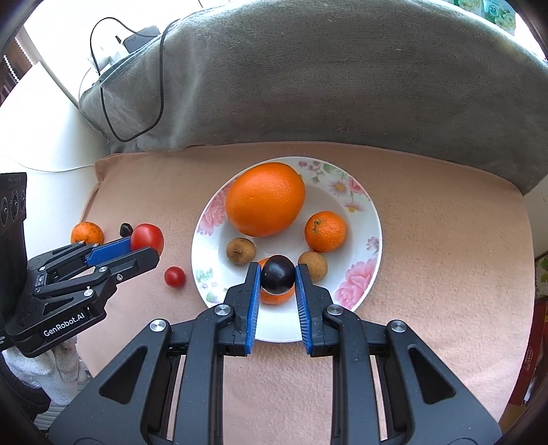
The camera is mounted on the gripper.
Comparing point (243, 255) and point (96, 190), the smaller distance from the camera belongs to point (243, 255).
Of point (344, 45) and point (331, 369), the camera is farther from point (331, 369).
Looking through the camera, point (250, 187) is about 17.3 centimetres away.
